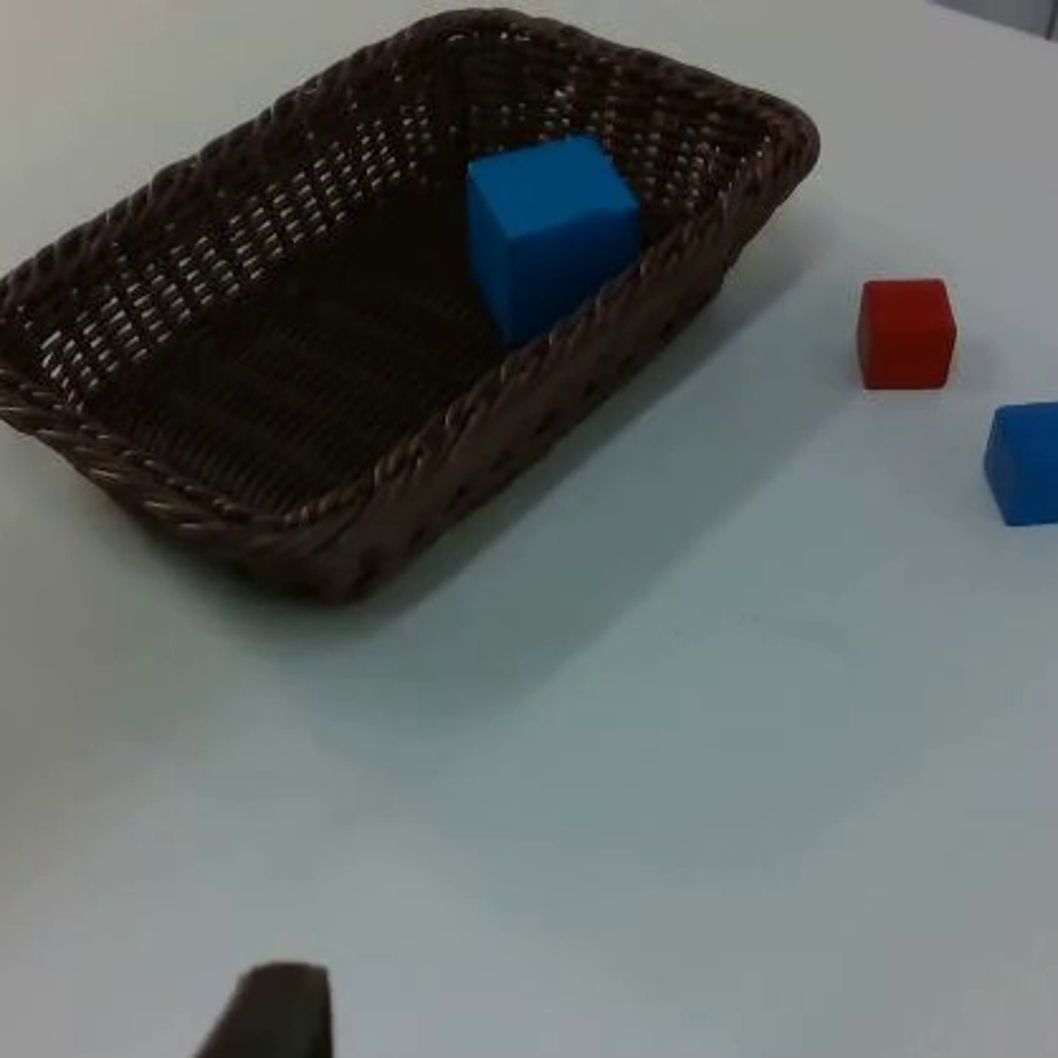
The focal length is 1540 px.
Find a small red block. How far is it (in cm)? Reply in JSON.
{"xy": [907, 317], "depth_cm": 56.0}
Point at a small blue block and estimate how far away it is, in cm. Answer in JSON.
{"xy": [1046, 456], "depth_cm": 50.9}
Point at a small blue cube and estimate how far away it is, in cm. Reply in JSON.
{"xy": [553, 203], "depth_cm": 55.6}
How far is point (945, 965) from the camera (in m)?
0.42
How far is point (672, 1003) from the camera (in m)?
0.42
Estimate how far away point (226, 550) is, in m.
0.47
